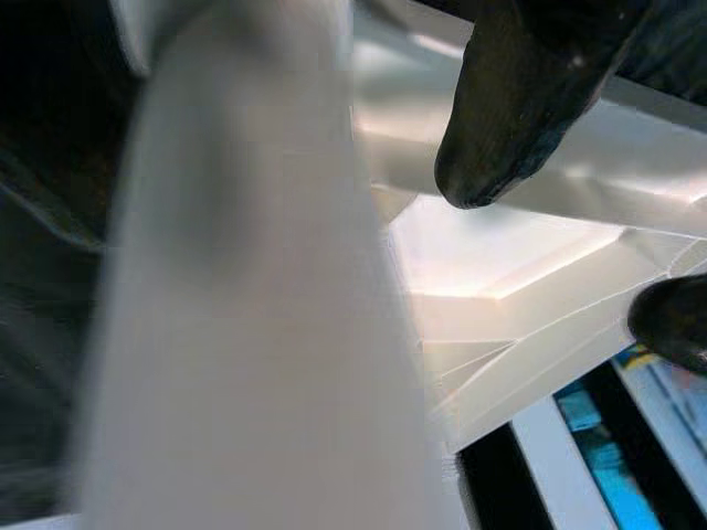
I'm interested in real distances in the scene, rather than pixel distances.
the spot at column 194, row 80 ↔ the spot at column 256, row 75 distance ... 1 cm
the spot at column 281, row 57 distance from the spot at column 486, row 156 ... 4 cm
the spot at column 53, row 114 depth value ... 6 cm
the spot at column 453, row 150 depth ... 8 cm
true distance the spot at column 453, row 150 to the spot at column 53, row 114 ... 6 cm
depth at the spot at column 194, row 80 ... 7 cm
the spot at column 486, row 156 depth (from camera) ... 8 cm
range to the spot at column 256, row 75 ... 7 cm
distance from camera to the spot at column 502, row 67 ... 7 cm
